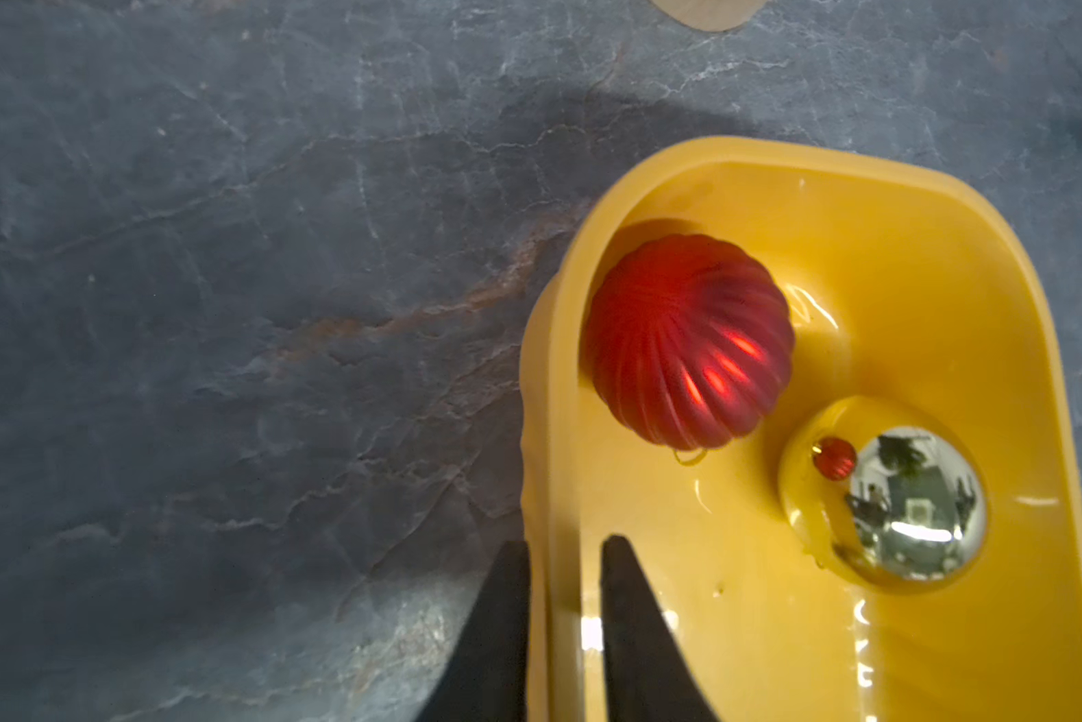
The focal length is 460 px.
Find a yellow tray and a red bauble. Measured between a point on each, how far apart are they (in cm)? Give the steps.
Yellow tray: pixel (898, 263), depth ~ 15.0 cm
Red bauble: pixel (687, 326), depth ~ 11.5 cm
Offset across the image ~ 8.0 cm
Depth offset = 15.0 - 11.5 = 3.5 cm
Distance = sqrt(offset across the image**2 + depth offset**2) = sqrt(8.0**2 + 3.5**2) = 8.7 cm
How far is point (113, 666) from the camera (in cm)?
10.6
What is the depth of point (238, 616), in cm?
11.5
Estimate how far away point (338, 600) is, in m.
0.123
